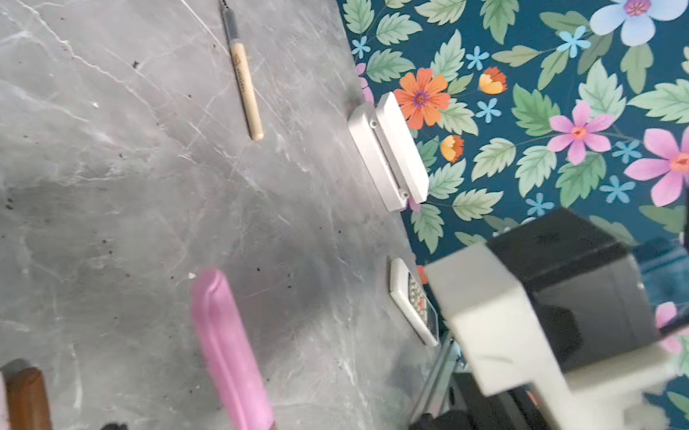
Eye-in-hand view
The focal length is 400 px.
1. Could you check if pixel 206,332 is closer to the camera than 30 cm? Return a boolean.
true
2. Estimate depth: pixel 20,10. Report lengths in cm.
17.6
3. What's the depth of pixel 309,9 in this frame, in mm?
528
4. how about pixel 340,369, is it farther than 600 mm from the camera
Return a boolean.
false
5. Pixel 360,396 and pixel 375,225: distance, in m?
0.214
